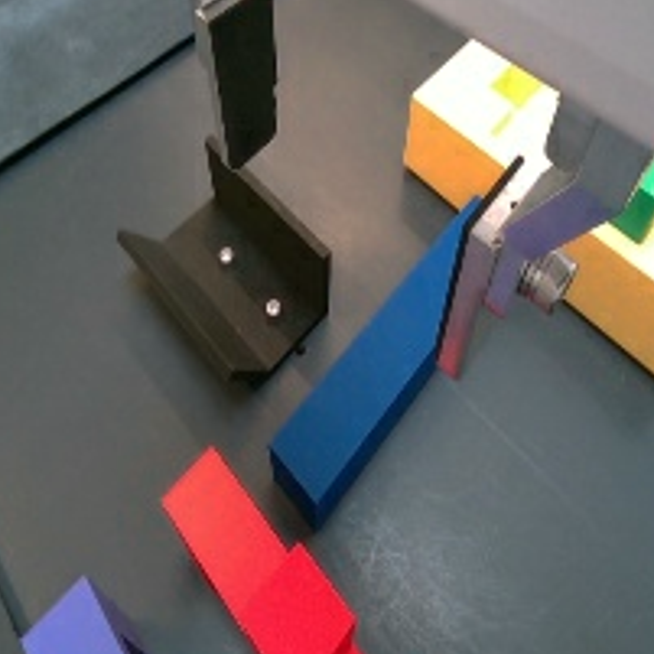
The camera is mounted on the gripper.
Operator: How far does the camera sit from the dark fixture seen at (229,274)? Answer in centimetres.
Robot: 36.2 cm
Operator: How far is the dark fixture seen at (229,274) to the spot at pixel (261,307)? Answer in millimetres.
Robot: 33 mm
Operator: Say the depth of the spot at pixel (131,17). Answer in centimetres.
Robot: 46.1 cm
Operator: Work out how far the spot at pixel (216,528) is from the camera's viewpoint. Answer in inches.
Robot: 8.8 in
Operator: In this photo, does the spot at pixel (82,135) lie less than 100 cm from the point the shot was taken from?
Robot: yep
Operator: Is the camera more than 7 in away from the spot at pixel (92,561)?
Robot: yep
